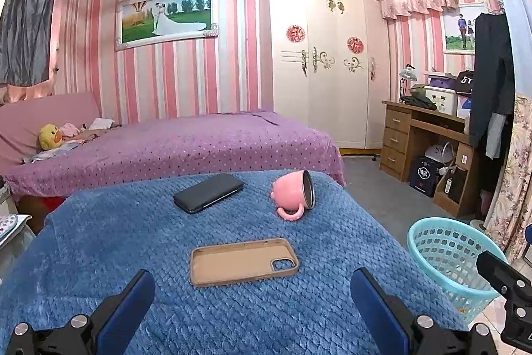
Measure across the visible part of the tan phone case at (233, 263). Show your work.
True size ≈ 15.5 cm
Edges: (190, 268), (296, 256)
Apparent size = √((296 - 190)² + (268 - 256)²) = 107 px
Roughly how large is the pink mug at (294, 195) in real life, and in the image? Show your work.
True size ≈ 8.4 cm
Edges: (285, 174), (302, 214)
Apparent size = √((302 - 285)² + (214 - 174)²) = 43 px
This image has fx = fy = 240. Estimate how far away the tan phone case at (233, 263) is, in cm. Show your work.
Depth = focal length × true size / apparent size = 240 × 15.5 / 107 = 34.8 cm
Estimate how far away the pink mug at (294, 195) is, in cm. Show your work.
Depth = focal length × true size / apparent size = 240 × 8.4 / 43 = 46.9 cm
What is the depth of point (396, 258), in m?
0.318
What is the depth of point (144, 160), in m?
1.074
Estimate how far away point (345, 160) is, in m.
2.556
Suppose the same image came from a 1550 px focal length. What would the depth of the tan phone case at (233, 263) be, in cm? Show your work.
Depth = focal length × true size / apparent size = 1550 × 15.5 / 107 = 224.5 cm
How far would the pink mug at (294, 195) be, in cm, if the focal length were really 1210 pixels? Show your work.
Depth = focal length × true size / apparent size = 1210 × 8.4 / 43 = 236.4 cm
